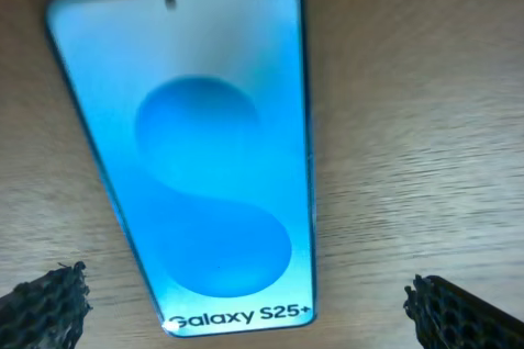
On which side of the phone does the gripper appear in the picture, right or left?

right

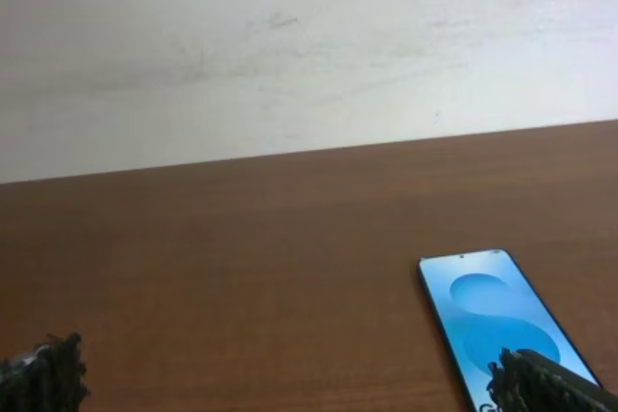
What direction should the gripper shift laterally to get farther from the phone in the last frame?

left

